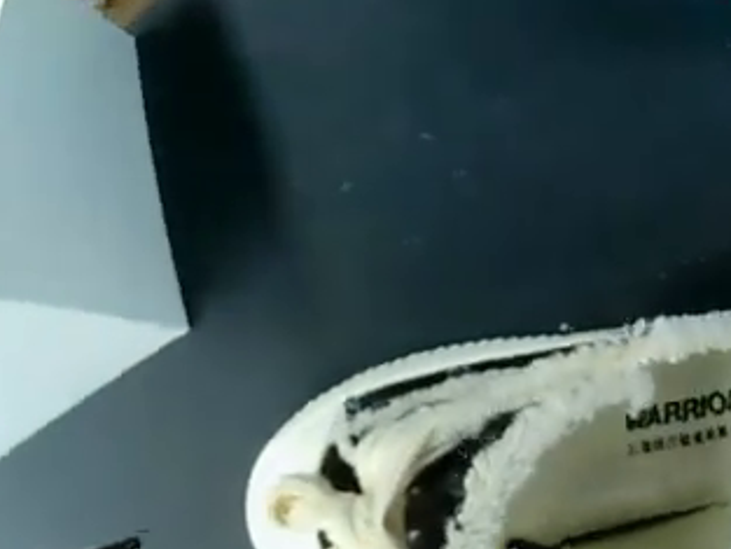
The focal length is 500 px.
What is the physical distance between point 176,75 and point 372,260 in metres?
0.224

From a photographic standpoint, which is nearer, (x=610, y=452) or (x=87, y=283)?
(x=610, y=452)

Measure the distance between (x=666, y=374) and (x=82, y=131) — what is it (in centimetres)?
32.2

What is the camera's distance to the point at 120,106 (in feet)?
1.008

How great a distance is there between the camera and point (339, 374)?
0.233 metres

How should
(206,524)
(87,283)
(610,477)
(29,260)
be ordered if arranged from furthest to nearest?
(206,524) → (87,283) → (29,260) → (610,477)

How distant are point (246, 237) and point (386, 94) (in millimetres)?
111

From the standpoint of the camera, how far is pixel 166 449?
0.262 m

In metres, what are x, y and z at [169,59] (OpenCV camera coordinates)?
(-0.146, -0.177, 0.343)

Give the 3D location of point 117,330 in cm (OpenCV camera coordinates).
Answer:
(-12.7, 2.5, 23.1)

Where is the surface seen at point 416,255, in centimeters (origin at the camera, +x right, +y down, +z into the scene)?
(2.4, -0.9, 23.3)

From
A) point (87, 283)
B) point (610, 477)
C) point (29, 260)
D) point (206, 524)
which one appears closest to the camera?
point (610, 477)

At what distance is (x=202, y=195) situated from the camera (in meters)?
0.293

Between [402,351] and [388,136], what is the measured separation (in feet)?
0.368

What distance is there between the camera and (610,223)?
204 mm

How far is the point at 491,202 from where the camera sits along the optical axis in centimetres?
22.6

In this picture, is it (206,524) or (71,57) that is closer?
(206,524)

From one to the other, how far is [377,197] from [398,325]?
6.6cm

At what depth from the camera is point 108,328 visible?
0.225 metres

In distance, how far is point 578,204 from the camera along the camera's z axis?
0.211 metres

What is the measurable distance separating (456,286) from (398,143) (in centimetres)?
8.2

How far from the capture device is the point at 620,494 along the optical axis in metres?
0.154
